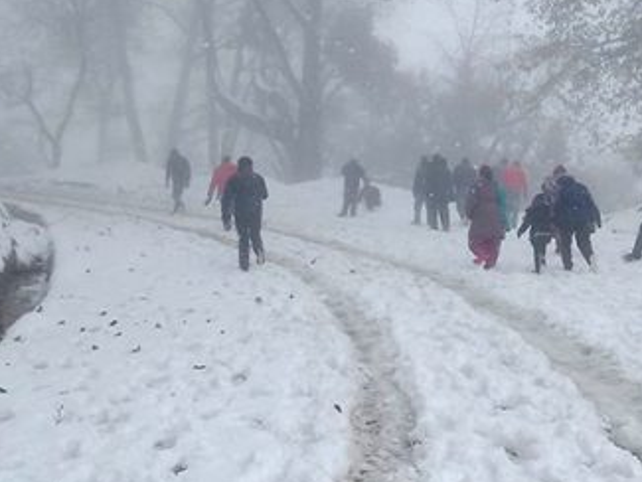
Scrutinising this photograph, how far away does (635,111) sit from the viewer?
23.1 m

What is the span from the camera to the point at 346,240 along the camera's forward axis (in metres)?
18.9

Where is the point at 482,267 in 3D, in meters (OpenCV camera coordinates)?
(2.78, 0.45, 13.92)

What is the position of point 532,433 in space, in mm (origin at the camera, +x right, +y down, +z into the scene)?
(1492, 1362, 5693)

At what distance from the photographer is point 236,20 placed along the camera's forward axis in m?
45.7

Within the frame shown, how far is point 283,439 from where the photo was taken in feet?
19.9

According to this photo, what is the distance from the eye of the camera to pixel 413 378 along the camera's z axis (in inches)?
290

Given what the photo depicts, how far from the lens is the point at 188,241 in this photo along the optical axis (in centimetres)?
1929

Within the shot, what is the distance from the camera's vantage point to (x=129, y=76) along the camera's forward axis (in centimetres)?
4793

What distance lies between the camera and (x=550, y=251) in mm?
15905

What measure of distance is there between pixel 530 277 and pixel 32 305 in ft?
24.4

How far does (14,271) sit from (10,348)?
5223mm

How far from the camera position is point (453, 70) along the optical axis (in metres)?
46.2

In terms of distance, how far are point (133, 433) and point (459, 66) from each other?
40868 millimetres

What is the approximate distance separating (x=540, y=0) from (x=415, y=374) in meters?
16.9

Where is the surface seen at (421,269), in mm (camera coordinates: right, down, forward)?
(1718, 480, 13872)

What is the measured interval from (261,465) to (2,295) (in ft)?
28.7
